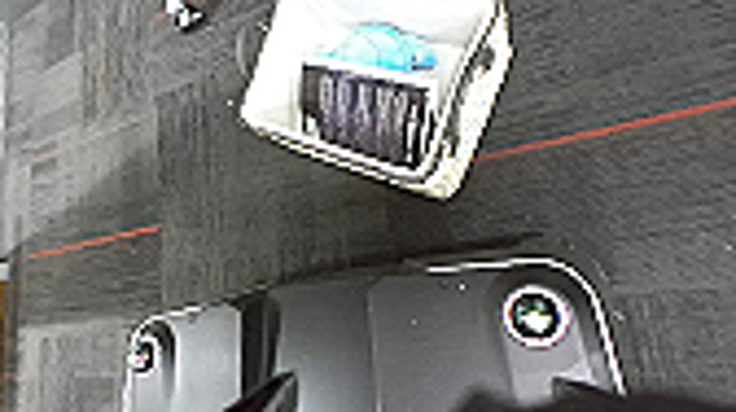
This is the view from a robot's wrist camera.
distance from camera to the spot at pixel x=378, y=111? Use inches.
About 24.8 inches
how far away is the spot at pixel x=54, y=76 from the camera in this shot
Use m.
About 1.291 metres
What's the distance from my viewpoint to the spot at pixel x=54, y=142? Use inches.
About 49.1 inches
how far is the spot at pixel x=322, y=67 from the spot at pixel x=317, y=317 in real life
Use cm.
About 41.3 centimetres
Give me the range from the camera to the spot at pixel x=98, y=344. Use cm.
About 104.0 centimetres
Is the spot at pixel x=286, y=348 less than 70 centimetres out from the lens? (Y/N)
Y
